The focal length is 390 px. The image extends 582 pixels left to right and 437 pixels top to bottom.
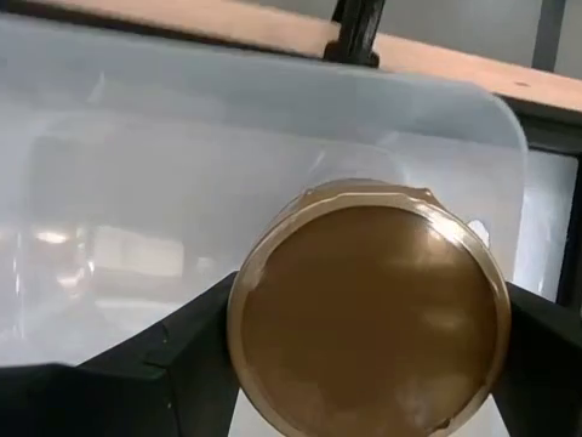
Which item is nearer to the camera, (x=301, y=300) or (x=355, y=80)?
(x=301, y=300)

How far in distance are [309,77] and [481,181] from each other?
0.11m

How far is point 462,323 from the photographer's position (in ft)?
0.27

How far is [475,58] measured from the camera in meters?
0.20

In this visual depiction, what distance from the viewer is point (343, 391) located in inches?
3.38

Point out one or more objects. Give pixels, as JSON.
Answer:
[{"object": "clear bin", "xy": [292, 109]}]

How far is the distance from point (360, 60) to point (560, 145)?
0.373ft

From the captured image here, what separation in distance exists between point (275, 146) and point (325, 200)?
11.4cm

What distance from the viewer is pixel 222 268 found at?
0.20 metres

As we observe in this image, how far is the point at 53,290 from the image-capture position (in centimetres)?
19.3

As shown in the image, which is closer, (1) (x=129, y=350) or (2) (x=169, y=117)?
(1) (x=129, y=350)

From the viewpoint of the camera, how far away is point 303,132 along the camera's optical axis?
189 mm

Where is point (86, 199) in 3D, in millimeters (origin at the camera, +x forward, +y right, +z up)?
(191, -94, 9)

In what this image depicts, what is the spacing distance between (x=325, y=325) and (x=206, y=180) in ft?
0.41

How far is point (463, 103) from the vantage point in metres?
0.18

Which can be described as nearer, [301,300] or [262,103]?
[301,300]

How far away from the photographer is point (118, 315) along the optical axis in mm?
195

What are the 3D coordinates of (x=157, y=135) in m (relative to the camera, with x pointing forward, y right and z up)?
(0.189, -0.062, 0.039)
